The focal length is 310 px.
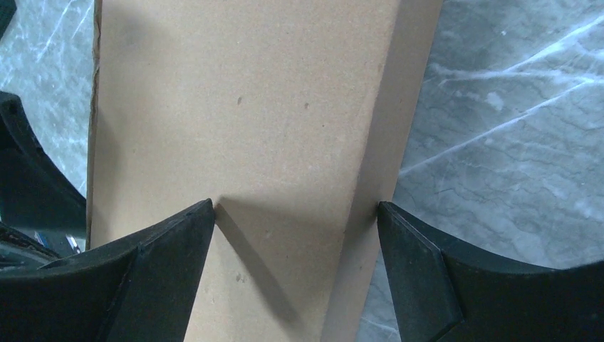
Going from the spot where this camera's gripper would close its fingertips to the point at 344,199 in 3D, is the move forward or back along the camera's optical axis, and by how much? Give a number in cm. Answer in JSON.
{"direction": "back", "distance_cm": 2.6}

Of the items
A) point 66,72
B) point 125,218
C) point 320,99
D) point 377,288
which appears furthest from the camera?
point 66,72

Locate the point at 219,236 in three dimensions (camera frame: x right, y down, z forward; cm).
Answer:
(-4.5, 3.4, 15.9)

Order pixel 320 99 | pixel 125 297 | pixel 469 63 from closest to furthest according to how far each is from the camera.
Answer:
pixel 125 297 → pixel 320 99 → pixel 469 63

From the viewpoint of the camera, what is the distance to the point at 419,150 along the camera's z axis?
0.161 metres

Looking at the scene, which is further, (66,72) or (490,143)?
(66,72)

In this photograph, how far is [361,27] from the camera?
0.115 meters

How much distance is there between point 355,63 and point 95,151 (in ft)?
0.645

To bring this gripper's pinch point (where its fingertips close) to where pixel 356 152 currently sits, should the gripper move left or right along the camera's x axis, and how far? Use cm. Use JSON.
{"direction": "right", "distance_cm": 2.5}

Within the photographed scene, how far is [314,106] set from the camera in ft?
0.416

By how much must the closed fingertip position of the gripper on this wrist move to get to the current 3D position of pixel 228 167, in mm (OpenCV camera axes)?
(-33, -20, 4)

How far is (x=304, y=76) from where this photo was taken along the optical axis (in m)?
0.128

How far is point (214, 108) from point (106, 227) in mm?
137

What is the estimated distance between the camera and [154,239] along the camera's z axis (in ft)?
0.308

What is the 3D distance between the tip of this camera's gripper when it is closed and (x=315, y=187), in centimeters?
2.5

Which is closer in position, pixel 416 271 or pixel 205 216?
pixel 416 271

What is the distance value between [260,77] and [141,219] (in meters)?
0.129

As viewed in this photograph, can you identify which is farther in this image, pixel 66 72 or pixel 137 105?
pixel 66 72

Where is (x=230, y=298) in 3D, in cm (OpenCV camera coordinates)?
(-4.0, 6.7, 15.9)

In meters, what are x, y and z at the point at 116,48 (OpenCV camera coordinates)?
(-0.121, -0.076, 0.194)

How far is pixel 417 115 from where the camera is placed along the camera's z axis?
16.0cm

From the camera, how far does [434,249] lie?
8.4 cm

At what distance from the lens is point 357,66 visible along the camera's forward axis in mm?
117

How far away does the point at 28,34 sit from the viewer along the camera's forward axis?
0.372m

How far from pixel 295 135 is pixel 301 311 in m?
0.078

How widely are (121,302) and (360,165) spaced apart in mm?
86

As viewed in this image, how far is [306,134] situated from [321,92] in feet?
0.059
